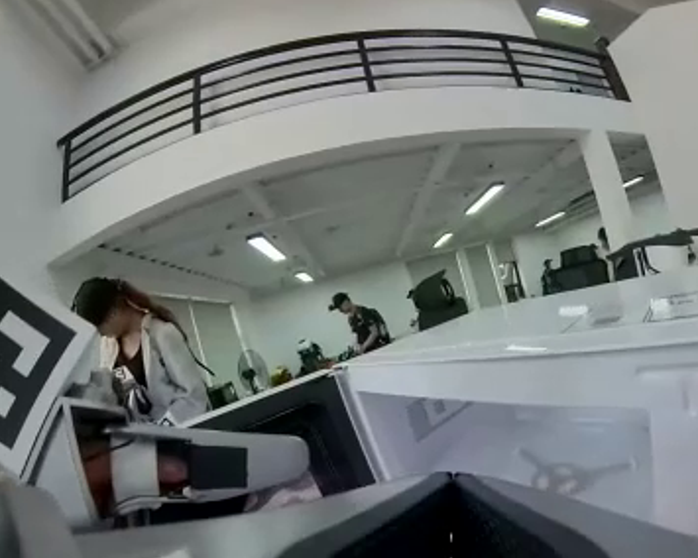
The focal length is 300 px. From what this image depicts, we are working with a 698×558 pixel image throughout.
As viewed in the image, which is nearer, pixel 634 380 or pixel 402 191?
pixel 634 380

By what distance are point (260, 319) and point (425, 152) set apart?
3.600 m

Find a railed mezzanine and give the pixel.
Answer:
[343, 63]

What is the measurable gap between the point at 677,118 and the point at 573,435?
131.72 inches

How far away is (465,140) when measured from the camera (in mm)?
2357

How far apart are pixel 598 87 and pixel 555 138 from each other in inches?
40.30

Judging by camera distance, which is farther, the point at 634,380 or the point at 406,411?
the point at 406,411

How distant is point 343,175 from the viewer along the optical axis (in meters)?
2.726

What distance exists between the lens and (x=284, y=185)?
2711 mm

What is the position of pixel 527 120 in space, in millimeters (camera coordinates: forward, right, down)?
(2192, 1421, -1461)

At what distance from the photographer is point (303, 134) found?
2.264 m

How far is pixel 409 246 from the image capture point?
445.6 cm

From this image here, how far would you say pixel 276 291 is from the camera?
496.2cm

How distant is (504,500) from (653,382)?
0.078m

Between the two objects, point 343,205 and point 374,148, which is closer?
point 374,148

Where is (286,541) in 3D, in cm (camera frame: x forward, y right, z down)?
(5.9, -2.1, 6.2)

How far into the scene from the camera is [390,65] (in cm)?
246.4

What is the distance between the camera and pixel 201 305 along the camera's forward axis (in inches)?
179.14
